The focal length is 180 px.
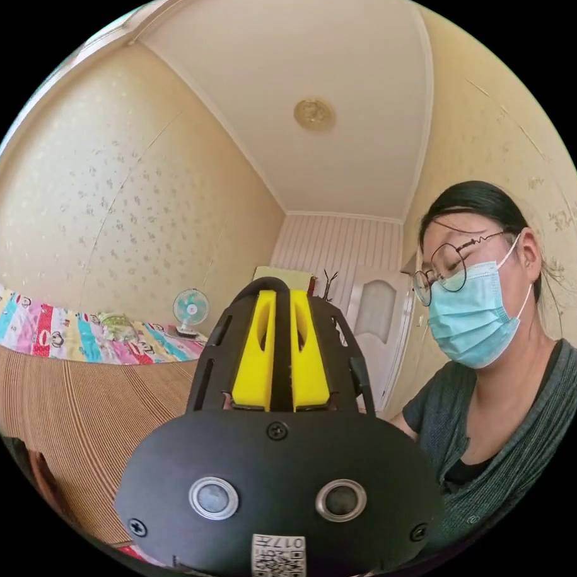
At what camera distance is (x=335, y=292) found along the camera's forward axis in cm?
281.3

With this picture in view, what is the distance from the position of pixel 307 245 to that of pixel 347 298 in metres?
1.22

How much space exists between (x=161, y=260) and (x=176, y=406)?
1.52 m

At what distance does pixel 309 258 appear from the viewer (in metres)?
3.12

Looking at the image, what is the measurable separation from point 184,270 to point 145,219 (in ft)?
2.43

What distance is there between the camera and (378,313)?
252.6cm

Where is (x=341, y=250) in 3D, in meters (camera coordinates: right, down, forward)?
(0.920, -0.660, 2.982)

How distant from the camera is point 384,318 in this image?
8.100ft

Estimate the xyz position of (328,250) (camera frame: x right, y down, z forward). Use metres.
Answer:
(0.700, -0.669, 3.059)

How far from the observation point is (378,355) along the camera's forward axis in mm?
2367

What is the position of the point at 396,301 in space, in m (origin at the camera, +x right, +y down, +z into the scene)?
(1.689, 0.187, 2.468)

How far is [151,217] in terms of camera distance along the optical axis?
1391 mm

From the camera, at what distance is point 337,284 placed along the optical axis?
283.9 centimetres

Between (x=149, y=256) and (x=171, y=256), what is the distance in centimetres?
25.4

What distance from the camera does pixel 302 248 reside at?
3.23m

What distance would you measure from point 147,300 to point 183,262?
0.60 meters

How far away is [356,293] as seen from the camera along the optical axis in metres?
2.71
